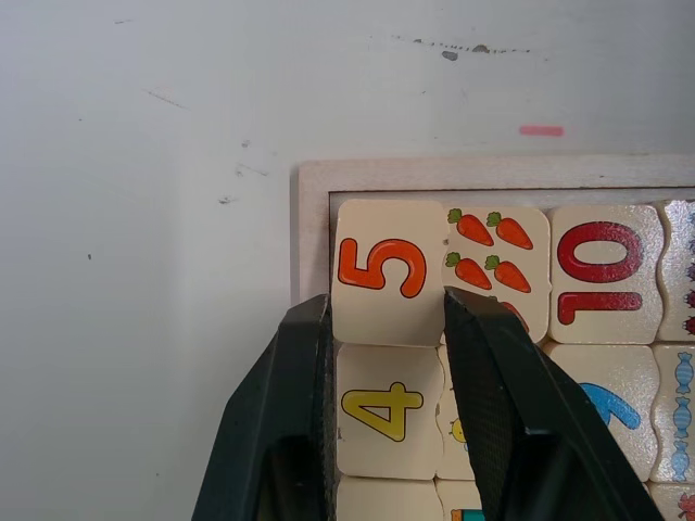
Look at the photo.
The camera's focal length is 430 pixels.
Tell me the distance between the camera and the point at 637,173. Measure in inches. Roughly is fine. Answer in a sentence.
Its depth is about 4 inches.
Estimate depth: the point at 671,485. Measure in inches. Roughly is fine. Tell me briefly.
Estimated at 4 inches.
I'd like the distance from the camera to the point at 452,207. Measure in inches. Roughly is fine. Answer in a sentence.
That's 4 inches.
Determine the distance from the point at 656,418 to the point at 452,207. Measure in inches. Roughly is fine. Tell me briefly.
Roughly 3 inches.
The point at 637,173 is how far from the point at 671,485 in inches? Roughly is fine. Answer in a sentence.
They're about 3 inches apart.
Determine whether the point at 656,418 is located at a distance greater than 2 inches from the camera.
yes
